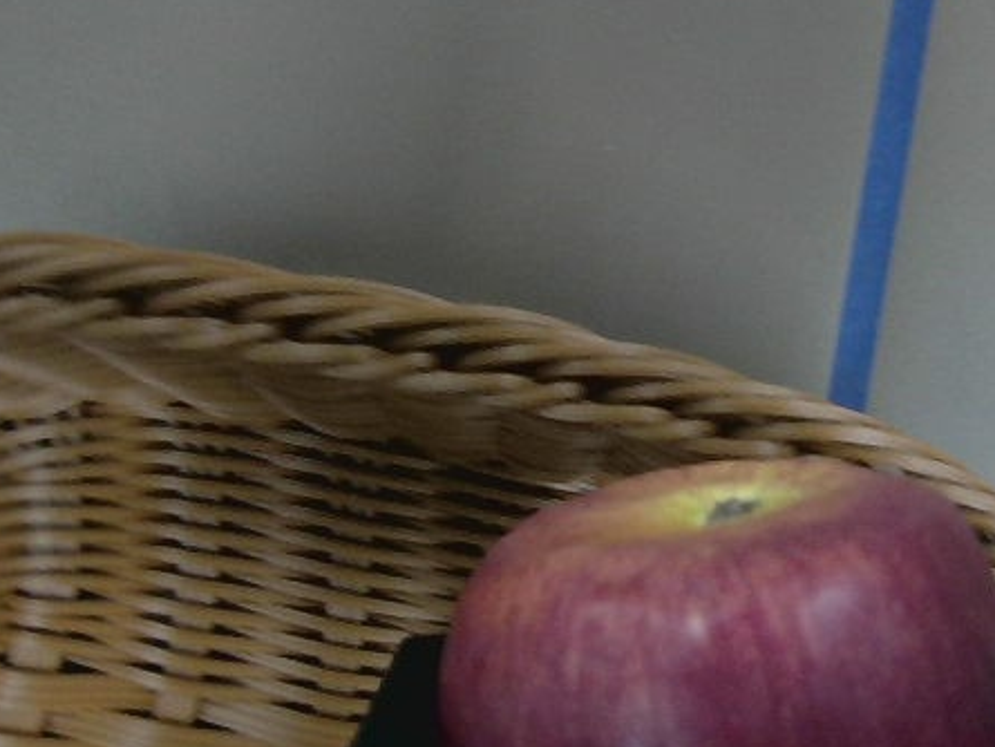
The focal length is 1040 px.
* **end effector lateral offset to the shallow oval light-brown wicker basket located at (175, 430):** Left 112 millimetres
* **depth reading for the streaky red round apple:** 130 millimetres
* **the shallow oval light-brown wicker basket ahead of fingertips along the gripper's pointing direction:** 61 millimetres
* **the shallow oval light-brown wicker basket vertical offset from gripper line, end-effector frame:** Up 22 millimetres
